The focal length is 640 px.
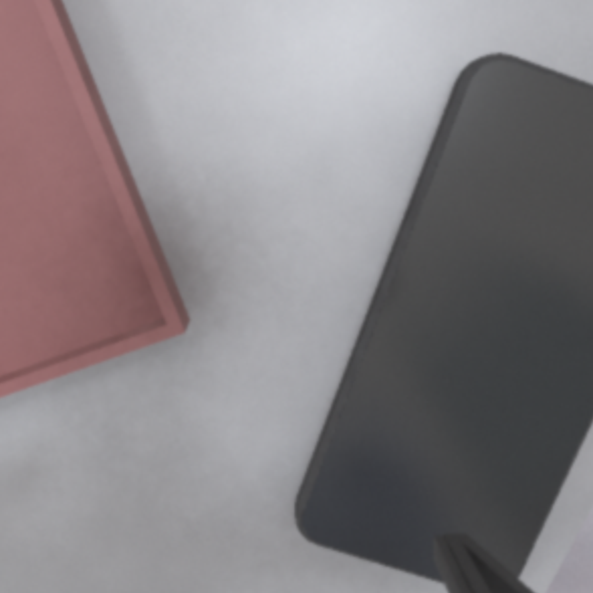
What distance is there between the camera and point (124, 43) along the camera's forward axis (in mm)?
160

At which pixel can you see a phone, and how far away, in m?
[501,315], 0.175 m

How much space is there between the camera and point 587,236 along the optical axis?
170 millimetres

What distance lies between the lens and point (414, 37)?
0.164m

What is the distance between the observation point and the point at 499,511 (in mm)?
189

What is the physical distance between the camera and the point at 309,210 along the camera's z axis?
17.4 centimetres

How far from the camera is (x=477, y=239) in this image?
0.169 metres
